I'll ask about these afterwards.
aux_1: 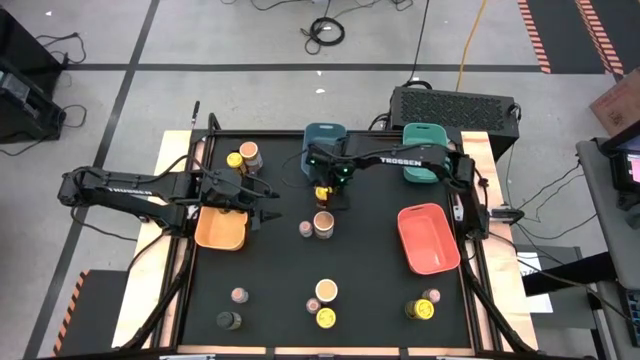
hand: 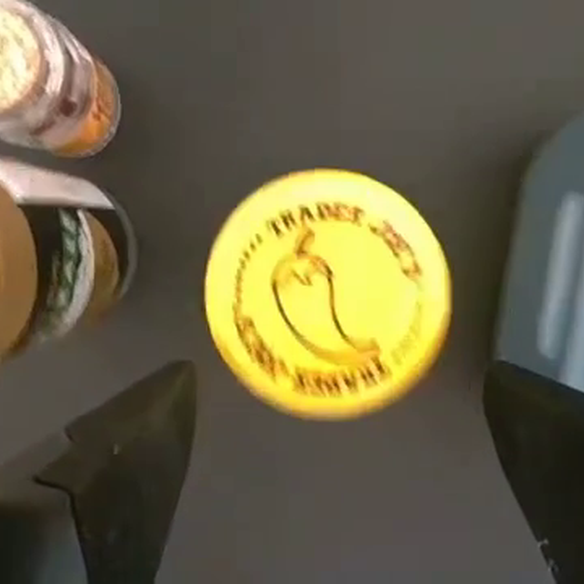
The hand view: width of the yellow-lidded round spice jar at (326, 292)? 0.049 m.
